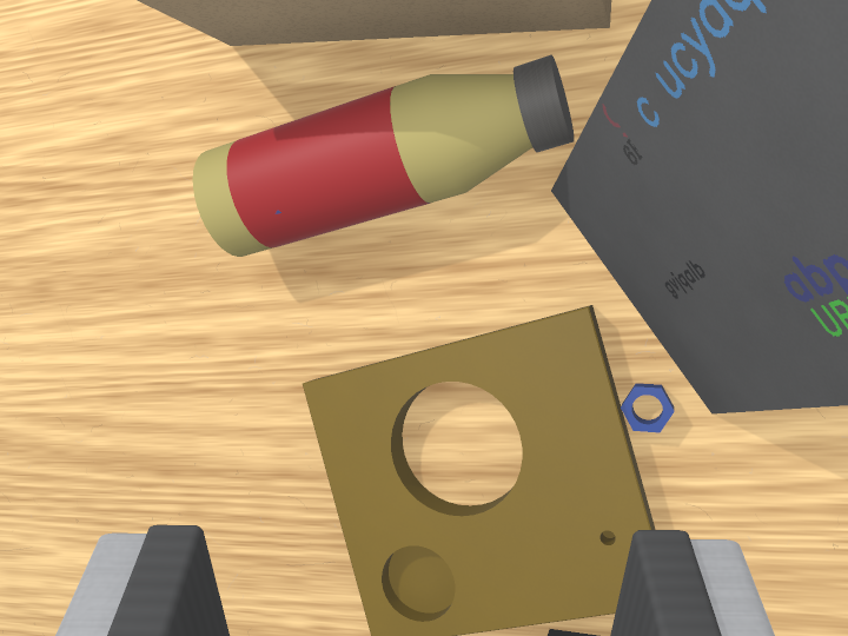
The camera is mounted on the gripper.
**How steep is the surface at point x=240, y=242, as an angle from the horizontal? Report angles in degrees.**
58 degrees

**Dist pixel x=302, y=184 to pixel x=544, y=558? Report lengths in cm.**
16 centimeters

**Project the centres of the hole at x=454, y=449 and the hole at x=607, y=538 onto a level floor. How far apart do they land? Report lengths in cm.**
6 centimeters

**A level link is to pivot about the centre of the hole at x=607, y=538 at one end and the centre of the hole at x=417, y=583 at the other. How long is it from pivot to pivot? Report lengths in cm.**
8 centimeters

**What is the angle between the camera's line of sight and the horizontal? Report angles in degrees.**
72 degrees

